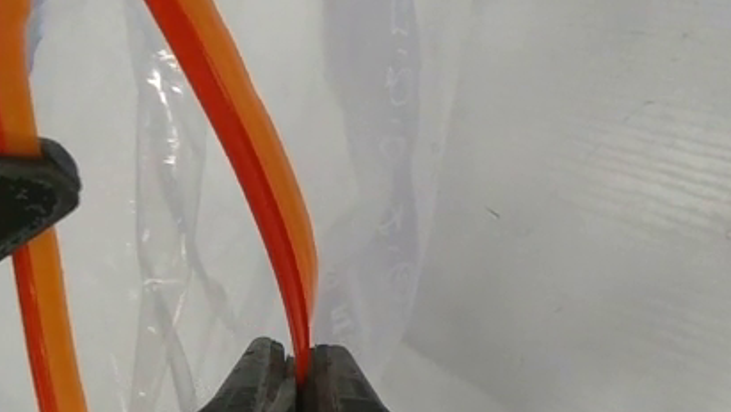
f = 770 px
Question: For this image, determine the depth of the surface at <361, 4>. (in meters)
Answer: around 0.400 m

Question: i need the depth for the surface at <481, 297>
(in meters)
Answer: around 0.328 m

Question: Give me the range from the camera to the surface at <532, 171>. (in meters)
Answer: around 0.321 m

